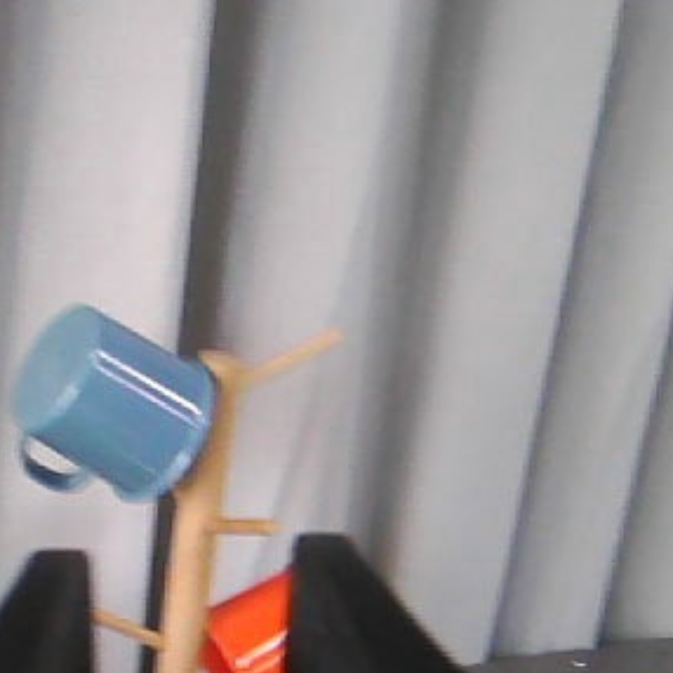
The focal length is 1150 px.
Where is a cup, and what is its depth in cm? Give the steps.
Position in the image: (125, 408)
Edges: (19, 371), (192, 461)
Size in pixels = sqrt((192 - 19)^2 + (461 - 371)^2) = 195 px
Real size ≈ 9.3 cm
Depth = focal length * real size / size in pixels = 1150 * 9.3 / 195 = 54.8 cm
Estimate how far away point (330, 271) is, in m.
0.701
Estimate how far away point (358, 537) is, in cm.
77.6
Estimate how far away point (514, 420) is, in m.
0.806
